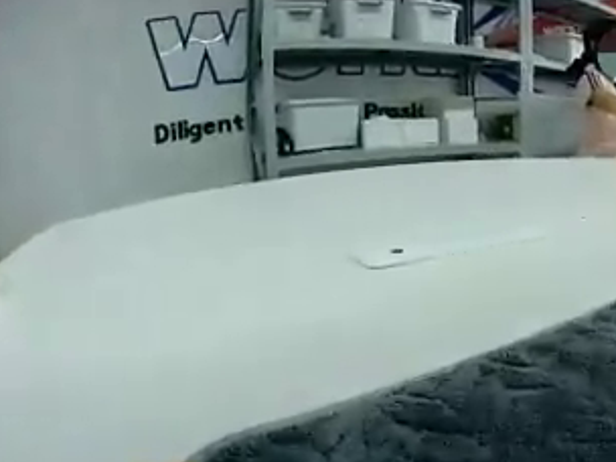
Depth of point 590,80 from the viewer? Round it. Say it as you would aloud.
One hundred twenty-eight centimetres.

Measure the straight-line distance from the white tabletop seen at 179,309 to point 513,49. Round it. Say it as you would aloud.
Two hundred ninety-seven centimetres.

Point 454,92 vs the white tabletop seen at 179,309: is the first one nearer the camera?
No.

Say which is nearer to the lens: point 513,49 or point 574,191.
Point 574,191.

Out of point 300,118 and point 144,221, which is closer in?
Point 144,221.

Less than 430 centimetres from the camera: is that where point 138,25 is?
Yes.

